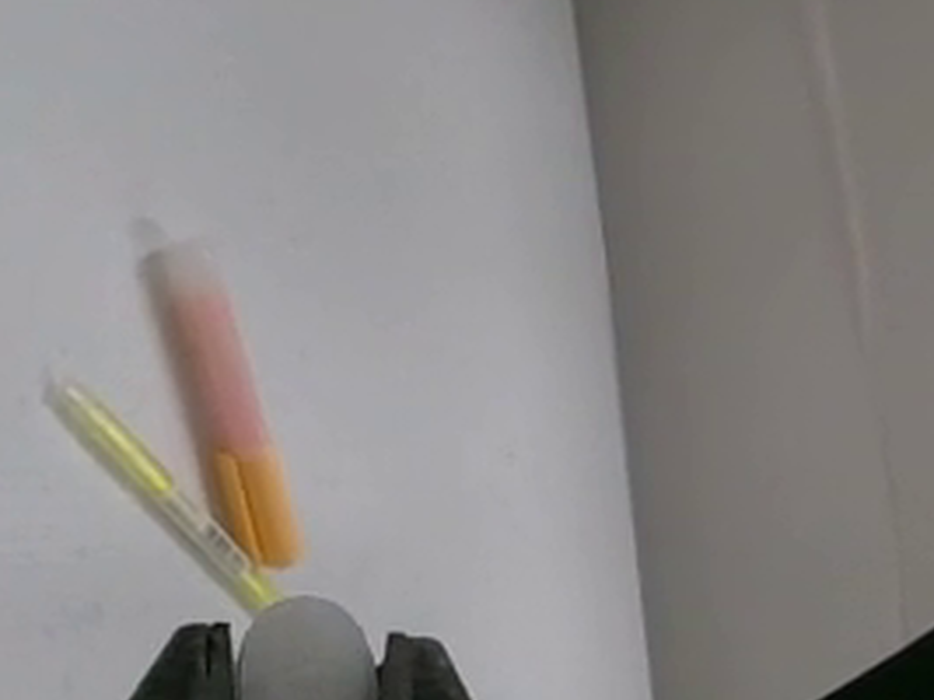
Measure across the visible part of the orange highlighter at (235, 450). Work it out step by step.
Real size ≈ 11.6 cm
Opposite edges: (175, 248), (271, 570)
Size in pixels = √((271 − 175)² + (570 − 248)²) = 336 px
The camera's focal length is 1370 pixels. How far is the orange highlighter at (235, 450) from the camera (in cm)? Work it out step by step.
Distance from the camera = focal length × real size ÷ size in pixels = 1370 × 11.6 ÷ 336 = 47.3 cm
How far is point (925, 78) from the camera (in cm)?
84.6
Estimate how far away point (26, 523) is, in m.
0.396
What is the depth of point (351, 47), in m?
0.601
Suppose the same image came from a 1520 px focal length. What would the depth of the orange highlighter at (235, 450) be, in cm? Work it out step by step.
Distance from the camera = focal length × real size ÷ size in pixels = 1520 × 11.6 ÷ 336 = 52.5 cm
